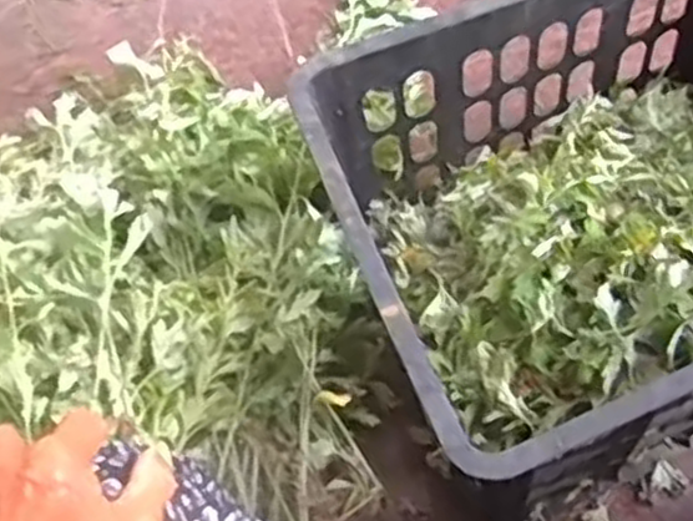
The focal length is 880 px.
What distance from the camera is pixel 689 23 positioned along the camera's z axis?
2.760 ft

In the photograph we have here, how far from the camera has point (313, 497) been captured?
2.230ft

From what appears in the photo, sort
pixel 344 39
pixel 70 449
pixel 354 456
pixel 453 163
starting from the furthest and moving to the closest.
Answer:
pixel 344 39, pixel 453 163, pixel 354 456, pixel 70 449

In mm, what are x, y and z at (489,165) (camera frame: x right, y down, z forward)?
(142, -95, 862)

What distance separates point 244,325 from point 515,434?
245 millimetres

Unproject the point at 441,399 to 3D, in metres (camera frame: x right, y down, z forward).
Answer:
(0.062, 0.090, 0.569)

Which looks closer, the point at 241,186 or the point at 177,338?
the point at 177,338

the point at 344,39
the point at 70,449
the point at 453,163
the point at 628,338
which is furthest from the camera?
the point at 344,39

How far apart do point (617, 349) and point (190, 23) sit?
0.692 meters

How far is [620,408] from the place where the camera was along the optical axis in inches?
21.78

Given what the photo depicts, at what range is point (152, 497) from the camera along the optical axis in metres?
0.374

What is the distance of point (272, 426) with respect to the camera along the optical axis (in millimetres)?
738

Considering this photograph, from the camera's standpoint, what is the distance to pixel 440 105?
2.599ft

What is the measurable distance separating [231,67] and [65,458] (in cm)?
76.5

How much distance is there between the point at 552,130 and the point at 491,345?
0.276 meters

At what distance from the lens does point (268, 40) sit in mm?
1078

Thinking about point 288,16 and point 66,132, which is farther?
point 288,16

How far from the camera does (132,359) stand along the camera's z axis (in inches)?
27.83

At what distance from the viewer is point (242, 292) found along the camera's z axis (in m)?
0.769

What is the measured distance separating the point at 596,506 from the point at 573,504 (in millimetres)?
20

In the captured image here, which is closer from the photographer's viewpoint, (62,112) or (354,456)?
(354,456)

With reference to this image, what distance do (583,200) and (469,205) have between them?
0.403 ft

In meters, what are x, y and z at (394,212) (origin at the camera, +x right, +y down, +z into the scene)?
(0.050, -0.049, 0.905)
